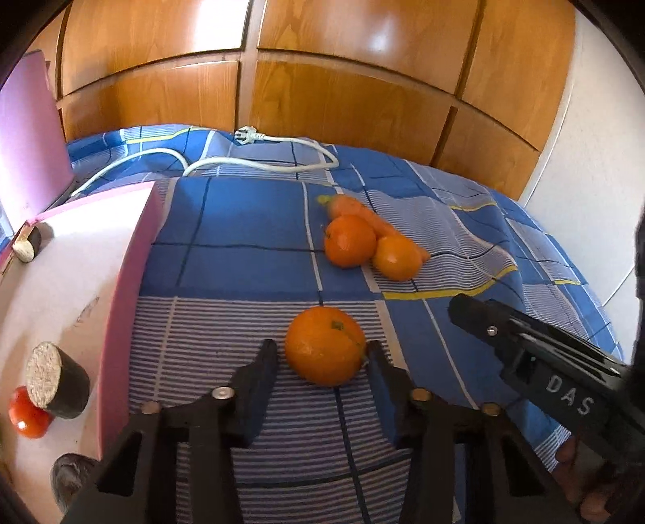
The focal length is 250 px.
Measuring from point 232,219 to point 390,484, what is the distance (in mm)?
213

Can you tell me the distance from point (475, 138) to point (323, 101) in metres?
0.344

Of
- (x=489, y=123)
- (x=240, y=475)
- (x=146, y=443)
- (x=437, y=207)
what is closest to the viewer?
(x=146, y=443)

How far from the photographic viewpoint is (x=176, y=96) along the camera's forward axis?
0.261m

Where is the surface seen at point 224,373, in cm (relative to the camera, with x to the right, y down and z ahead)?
(-4.8, 4.7, 11.2)

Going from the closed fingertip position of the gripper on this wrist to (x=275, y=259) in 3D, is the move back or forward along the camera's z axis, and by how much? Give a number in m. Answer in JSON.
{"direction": "forward", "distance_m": 0.045}

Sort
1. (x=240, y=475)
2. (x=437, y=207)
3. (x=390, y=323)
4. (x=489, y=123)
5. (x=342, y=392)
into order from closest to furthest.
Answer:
(x=240, y=475)
(x=342, y=392)
(x=390, y=323)
(x=437, y=207)
(x=489, y=123)

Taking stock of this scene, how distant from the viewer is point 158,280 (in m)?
0.140

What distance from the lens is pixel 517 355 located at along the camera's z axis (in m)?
0.063

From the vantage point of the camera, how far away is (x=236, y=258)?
16.9 centimetres

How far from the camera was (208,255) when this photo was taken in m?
0.165

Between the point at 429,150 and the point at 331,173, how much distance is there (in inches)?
10.88

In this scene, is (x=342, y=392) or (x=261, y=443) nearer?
(x=261, y=443)

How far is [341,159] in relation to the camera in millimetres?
320

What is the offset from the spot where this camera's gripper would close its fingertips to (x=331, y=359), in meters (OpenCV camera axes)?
(0.005, -0.001, -0.028)

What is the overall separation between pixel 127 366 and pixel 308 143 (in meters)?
0.340

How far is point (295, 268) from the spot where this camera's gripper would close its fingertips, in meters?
0.063

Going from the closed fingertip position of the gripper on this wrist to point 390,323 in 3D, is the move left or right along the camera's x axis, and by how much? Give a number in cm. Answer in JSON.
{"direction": "right", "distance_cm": 4.6}

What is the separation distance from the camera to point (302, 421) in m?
0.103

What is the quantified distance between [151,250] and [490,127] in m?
0.639

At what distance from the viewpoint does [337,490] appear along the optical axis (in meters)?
0.080

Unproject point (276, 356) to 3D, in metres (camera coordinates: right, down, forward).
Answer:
(-0.020, 0.034, 0.108)

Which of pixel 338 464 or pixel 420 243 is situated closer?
pixel 338 464

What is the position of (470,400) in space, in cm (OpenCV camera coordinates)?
(9.2, 7.4, 11.9)

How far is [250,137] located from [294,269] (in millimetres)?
282

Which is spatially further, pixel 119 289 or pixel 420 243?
pixel 420 243

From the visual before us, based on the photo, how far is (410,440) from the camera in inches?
2.40
